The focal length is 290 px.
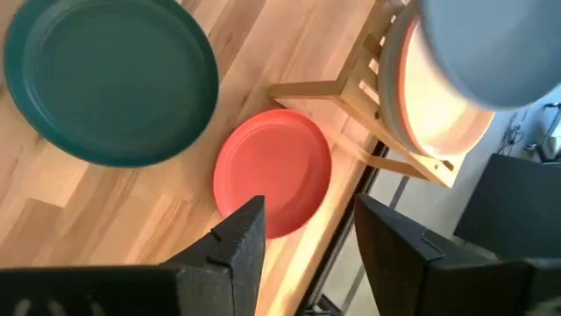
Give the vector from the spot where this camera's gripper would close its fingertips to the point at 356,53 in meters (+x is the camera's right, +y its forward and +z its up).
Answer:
(0.061, 0.178, 0.125)

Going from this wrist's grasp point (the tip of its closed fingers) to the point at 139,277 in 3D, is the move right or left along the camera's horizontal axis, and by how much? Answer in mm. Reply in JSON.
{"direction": "left", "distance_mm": 28}

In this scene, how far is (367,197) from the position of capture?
103 millimetres

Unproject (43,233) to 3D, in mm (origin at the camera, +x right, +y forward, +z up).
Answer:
(-271, 315, -84)

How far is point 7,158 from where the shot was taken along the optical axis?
0.946 ft

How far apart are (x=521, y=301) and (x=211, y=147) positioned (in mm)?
382

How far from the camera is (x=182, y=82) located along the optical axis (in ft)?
1.144

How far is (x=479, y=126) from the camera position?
34.7cm

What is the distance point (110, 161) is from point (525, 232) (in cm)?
277.6

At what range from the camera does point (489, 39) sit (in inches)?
10.26

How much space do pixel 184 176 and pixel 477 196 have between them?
9.129ft

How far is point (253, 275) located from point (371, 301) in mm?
2315

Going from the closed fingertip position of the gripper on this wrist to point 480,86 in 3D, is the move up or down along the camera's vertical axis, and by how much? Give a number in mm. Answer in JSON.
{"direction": "up", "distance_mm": 83}

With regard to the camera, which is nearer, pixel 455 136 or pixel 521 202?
pixel 455 136

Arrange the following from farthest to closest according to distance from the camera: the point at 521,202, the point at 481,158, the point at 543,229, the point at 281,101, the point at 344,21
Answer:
1. the point at 481,158
2. the point at 521,202
3. the point at 543,229
4. the point at 344,21
5. the point at 281,101

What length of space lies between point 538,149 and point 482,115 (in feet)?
11.547

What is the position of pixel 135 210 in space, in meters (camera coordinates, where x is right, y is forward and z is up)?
(-0.191, 0.359, -0.066)

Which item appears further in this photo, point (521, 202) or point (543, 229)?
point (521, 202)

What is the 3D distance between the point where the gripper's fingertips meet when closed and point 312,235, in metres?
0.429

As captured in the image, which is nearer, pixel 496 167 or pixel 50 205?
pixel 50 205

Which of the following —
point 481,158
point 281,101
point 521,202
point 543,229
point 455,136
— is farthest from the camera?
point 481,158

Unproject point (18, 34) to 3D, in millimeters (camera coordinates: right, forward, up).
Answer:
(-243, 257, 112)

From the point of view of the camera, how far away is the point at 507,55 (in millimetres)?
263

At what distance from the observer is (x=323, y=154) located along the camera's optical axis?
46.6cm

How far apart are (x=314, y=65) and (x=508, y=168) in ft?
8.885

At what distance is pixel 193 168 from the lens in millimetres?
387

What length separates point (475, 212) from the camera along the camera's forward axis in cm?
242.0
